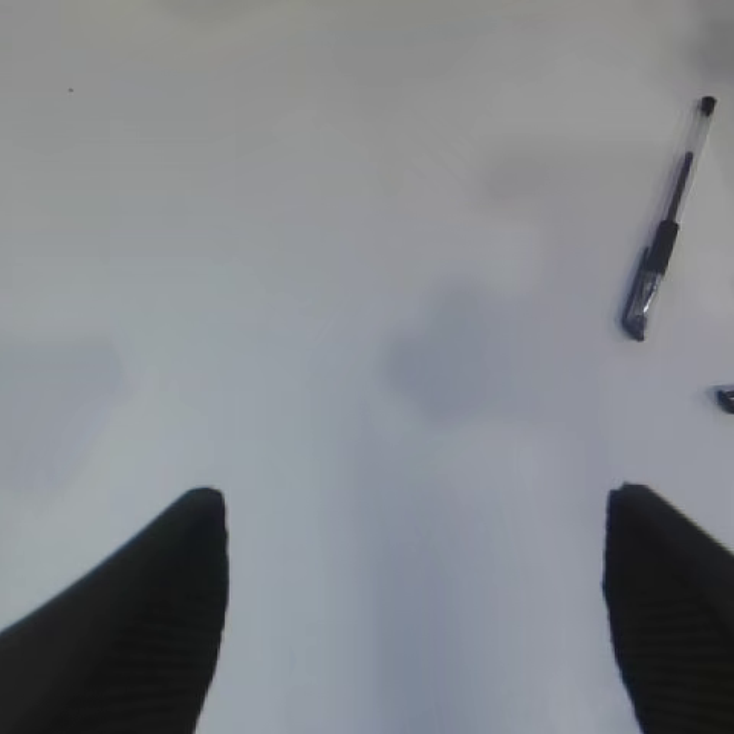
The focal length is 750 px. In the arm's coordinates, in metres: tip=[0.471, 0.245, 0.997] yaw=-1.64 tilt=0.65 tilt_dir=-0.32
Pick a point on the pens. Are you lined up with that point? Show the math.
Pens: at (664, 231)
Where the gripper would land, going straight down: (316, 538)
Gap right in the picture: about 0.174 m
Gap up in the picture: about 0.157 m
Picture right, in the arm's axes = (cos(yaw), sin(yaw)) = (cos(-1.64), sin(-1.64)) = (-0.069, -0.998)
Picture up, in the arm's axes = (-sin(yaw), cos(yaw)) = (0.998, -0.069)
Move = gap right * picture right + gap up * picture up = 0.174 * (-0.069, -0.998) + 0.157 * (0.998, -0.069) = (0.145, -0.184) m
Target = tip + move = (0.471, 0.245) + (0.145, -0.184) = (0.616, 0.061) m
Distance to move = sqrt(0.145^2 + (-0.184)^2) = 0.234 m
Lined up (within 0.02 m)? 0.234 >= 0.02, so no
